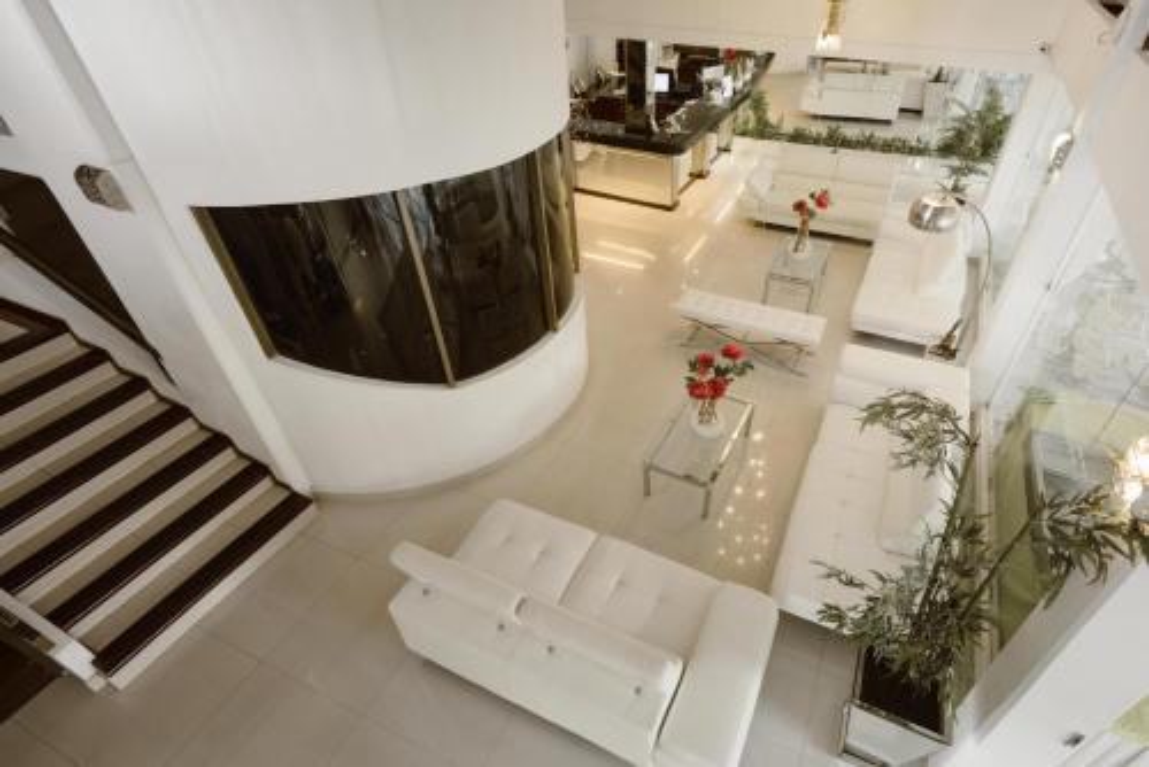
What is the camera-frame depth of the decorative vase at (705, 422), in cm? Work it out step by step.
Edge pixels: (707, 400), (707, 438)
True size across the line of sight ≈ 28.9 cm
Apparent size = 438 - 400 = 38 px
Focal length ≈ 600 px
Depth = focal length × true size / apparent size = 600 × 28.9 / 38 = 456.3 cm
